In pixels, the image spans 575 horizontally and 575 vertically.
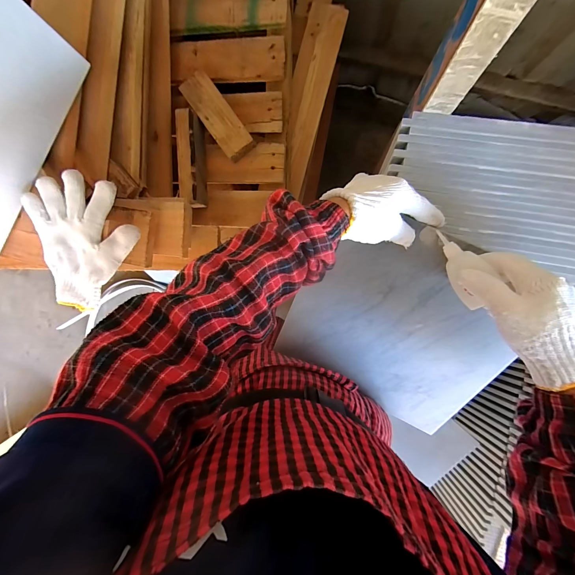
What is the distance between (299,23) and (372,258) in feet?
2.17

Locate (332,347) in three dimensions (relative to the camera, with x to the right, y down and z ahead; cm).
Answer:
(7.5, 10.0, 45.3)

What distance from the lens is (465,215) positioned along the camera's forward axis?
1.252ft

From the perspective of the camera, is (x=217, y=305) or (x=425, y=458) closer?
(x=217, y=305)

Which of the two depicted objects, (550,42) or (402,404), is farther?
(550,42)

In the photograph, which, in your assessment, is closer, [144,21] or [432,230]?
[432,230]

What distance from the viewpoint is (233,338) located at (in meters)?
0.22

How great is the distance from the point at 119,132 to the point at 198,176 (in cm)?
14.0

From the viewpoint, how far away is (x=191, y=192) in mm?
536

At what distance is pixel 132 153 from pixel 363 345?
0.50 m

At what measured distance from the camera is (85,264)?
0.37 meters

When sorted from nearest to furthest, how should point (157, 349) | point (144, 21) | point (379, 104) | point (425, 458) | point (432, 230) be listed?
point (157, 349)
point (432, 230)
point (144, 21)
point (425, 458)
point (379, 104)

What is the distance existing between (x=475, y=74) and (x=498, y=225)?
0.617 ft

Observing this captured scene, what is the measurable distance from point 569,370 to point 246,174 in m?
0.57

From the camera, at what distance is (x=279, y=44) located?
544mm

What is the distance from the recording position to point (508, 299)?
0.26m

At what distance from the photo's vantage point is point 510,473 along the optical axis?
0.928 feet

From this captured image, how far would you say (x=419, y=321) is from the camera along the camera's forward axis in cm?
38.4

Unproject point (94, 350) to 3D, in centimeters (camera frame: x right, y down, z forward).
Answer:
(-11.6, 3.8, 16.4)

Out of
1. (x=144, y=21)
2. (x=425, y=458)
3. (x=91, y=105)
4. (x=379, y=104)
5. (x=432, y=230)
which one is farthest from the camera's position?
(x=379, y=104)

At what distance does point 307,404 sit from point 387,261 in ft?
0.69

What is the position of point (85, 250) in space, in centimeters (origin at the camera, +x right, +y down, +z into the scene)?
(-27.2, -5.0, 36.9)

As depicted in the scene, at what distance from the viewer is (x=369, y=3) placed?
748 mm
